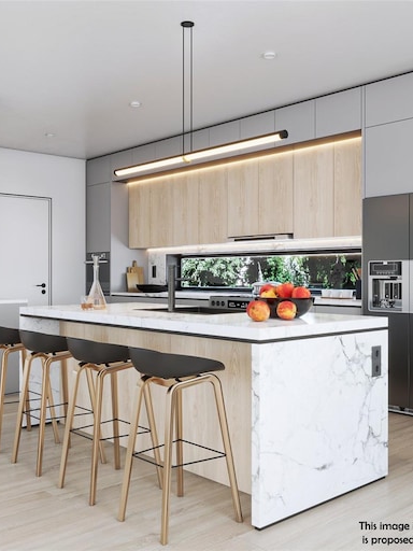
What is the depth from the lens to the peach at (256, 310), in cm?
293.8
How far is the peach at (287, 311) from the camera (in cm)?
301.4
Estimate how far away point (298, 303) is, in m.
3.115
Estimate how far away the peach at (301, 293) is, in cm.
310.5
